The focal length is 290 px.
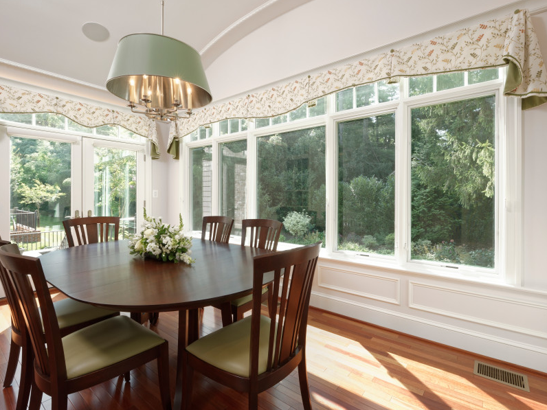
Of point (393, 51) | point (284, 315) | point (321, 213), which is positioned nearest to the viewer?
point (284, 315)

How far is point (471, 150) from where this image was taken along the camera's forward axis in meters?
2.25

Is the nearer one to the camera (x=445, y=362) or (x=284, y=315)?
(x=284, y=315)

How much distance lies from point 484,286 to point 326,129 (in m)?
2.01

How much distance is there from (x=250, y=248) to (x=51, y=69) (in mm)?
3430

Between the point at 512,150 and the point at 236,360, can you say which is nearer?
the point at 236,360

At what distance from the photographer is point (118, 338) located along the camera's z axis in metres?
1.60

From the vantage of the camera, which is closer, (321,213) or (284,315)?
(284,315)

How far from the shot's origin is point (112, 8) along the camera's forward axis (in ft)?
9.98

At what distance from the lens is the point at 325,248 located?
3182 millimetres

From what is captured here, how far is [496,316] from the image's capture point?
209cm

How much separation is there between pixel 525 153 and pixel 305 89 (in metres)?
1.99

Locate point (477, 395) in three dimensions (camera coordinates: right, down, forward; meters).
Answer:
(1.27, 1.18, 1.76)

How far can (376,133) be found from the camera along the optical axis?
9.12ft

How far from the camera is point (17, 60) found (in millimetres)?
3453

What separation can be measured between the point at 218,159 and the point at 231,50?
59.6 inches

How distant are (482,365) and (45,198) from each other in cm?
488

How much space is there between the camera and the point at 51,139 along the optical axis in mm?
3846

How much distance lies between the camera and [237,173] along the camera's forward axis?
416 centimetres

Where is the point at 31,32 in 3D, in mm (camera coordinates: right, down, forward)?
(-2582, -1855, 3220)

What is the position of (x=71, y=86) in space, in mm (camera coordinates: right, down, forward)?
(-2648, -1564, 3947)

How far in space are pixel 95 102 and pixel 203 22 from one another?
2.02 metres

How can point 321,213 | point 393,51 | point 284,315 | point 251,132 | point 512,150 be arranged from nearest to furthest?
1. point 284,315
2. point 512,150
3. point 393,51
4. point 321,213
5. point 251,132
